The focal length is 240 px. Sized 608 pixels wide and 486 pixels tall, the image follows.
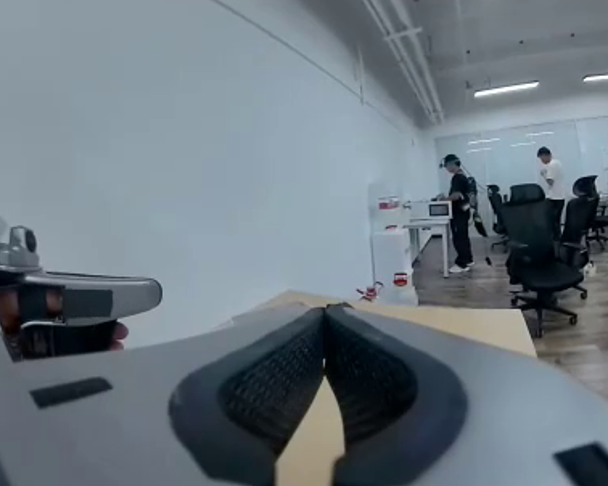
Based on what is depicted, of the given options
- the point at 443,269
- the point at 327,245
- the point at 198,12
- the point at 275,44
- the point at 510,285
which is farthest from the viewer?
the point at 443,269

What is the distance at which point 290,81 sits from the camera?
1.172 m

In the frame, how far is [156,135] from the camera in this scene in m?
0.682

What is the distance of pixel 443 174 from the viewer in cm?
447.2

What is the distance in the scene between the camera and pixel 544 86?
2714 millimetres

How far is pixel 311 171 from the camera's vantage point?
4.503 ft

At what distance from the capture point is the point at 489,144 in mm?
3686

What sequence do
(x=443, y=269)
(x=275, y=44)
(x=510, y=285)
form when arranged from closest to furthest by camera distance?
(x=275, y=44), (x=510, y=285), (x=443, y=269)

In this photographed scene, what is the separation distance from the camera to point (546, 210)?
1469 millimetres

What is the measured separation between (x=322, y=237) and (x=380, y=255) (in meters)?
0.807

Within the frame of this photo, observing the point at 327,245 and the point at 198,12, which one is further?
the point at 327,245

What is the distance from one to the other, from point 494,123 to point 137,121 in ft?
18.009

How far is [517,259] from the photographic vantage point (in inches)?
60.31

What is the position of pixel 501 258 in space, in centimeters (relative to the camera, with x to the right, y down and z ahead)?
(294.8, 37.0, 306.9)

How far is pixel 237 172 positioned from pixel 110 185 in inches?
18.98

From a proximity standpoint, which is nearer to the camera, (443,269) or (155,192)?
(155,192)

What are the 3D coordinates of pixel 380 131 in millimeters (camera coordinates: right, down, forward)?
(830, -1197, 2356)

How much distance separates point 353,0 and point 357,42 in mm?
593

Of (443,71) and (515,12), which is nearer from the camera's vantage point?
(515,12)

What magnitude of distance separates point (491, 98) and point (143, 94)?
5.590 metres

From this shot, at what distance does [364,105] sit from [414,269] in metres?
2.453

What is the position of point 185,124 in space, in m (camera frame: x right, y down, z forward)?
(-0.430, -0.399, 0.755)

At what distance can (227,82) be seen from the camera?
33.87 inches
